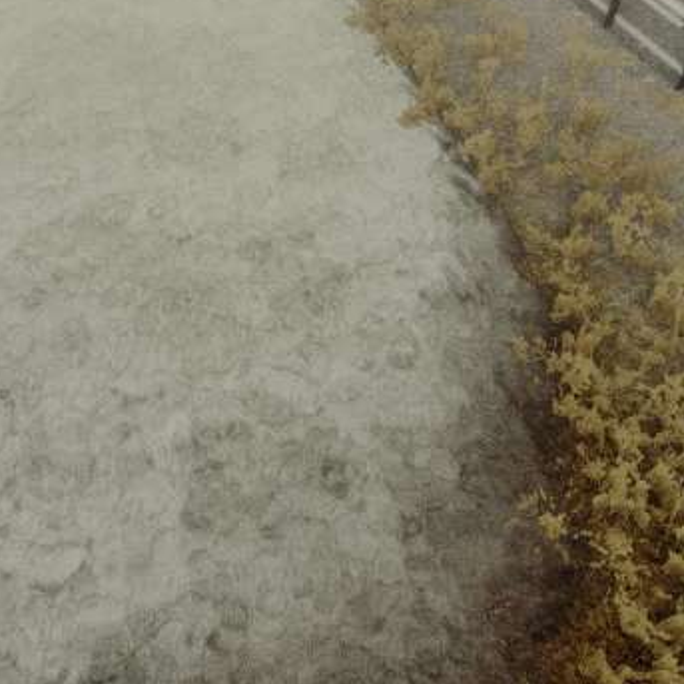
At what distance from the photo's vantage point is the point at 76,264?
306 inches

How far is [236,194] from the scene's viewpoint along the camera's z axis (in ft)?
28.2

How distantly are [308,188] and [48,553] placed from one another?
529cm

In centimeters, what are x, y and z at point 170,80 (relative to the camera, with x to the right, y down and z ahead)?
(-281, -433, 1028)

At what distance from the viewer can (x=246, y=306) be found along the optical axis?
7379mm

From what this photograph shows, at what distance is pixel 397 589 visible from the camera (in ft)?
18.0

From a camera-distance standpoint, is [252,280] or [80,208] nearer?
[252,280]

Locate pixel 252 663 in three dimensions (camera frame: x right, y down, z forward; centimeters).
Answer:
(-68, 244, 518)

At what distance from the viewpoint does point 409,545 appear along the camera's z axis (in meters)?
5.69

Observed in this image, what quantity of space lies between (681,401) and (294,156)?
5933 mm

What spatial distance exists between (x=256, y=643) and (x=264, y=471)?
57.0 inches

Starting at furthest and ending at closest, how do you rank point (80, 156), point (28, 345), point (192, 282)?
point (80, 156) > point (192, 282) > point (28, 345)

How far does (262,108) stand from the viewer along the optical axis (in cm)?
982

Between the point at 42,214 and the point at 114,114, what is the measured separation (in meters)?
2.33

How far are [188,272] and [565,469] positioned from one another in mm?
4747

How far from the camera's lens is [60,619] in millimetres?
5419

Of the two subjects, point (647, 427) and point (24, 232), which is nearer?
point (647, 427)

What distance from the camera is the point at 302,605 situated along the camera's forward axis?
5.43 meters

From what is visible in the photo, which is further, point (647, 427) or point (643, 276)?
point (643, 276)

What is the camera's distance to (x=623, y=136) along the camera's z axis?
27.6 ft

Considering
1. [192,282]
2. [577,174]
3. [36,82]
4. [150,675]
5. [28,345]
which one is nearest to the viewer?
[150,675]

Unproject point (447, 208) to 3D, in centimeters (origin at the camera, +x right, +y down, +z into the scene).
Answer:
(140, -179, 823)

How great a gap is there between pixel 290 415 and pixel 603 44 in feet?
27.6
